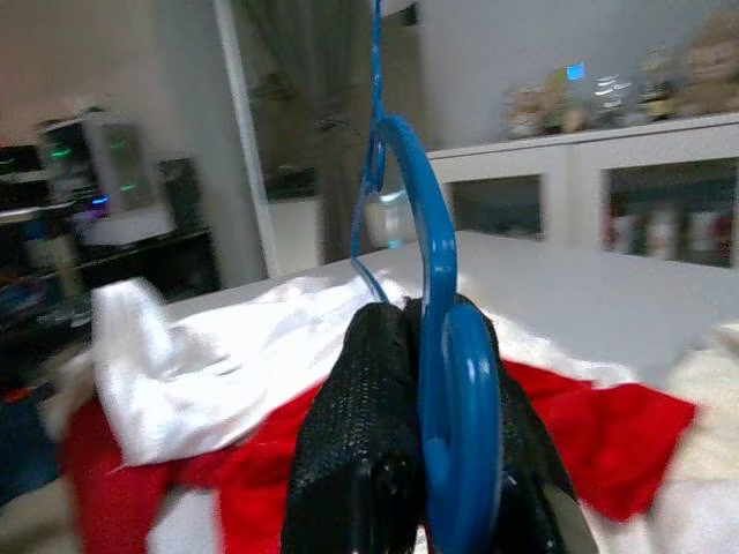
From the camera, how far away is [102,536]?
0.31 m

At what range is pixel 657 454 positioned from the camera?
0.781ft

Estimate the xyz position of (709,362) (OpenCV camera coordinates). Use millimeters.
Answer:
(241, 63, 325)

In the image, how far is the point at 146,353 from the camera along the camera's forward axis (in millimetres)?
378

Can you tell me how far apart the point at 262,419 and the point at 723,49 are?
4.258 feet

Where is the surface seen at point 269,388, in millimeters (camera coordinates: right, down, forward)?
(-74, 88, 352)

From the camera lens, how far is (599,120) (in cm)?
105.9

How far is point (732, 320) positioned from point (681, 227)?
64.4 cm

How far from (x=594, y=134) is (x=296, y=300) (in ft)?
2.81

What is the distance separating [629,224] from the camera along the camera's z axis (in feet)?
3.44

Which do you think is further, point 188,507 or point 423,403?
point 188,507

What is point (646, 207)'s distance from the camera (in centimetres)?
101.5

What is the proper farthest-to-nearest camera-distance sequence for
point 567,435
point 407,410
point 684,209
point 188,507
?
point 684,209 > point 188,507 > point 567,435 > point 407,410

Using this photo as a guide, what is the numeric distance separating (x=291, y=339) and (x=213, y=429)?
9.3 centimetres

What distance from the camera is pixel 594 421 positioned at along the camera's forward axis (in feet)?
0.81

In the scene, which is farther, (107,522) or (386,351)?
(107,522)

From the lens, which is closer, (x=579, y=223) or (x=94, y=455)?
(x=94, y=455)

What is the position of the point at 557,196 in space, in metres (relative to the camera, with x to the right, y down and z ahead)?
(0.442, -0.178, 1.078)

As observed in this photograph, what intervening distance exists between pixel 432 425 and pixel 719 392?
12.45 inches

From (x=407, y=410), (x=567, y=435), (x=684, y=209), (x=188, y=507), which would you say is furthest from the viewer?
(x=684, y=209)

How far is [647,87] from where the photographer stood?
118.9cm

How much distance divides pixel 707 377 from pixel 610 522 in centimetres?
16.0

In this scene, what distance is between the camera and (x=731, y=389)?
0.29m
